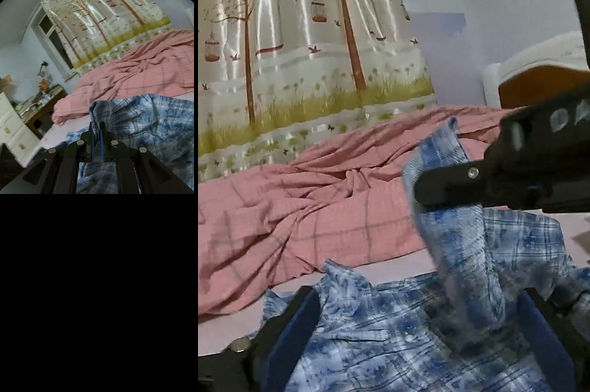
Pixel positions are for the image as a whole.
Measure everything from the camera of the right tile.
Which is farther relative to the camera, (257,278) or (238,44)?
(238,44)

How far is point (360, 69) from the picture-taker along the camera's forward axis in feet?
3.500

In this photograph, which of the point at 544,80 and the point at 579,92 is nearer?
the point at 579,92

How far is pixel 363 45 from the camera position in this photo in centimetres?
103.7

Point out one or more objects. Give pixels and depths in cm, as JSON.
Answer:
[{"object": "sleeve", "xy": [461, 255], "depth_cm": 13.4}, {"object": "crumpled pink checked duvet", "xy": [263, 220], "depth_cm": 53.8}]

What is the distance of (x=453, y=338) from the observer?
0.285 metres

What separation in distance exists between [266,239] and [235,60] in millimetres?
872

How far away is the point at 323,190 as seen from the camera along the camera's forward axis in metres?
0.686

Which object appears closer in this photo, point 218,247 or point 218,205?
point 218,247

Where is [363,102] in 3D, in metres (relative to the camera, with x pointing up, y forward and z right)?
(0.399, 1.112, -0.133)

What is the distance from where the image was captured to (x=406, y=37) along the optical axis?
1.103 m

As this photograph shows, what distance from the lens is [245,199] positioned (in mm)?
569

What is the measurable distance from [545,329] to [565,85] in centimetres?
120.9

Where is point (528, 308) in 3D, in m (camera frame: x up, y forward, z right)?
(-0.045, 0.092, 0.054)

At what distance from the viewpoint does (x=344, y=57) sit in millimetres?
1016

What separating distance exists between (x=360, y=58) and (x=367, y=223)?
2.744 feet

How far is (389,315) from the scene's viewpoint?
0.350 meters

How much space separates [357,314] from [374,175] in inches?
14.60
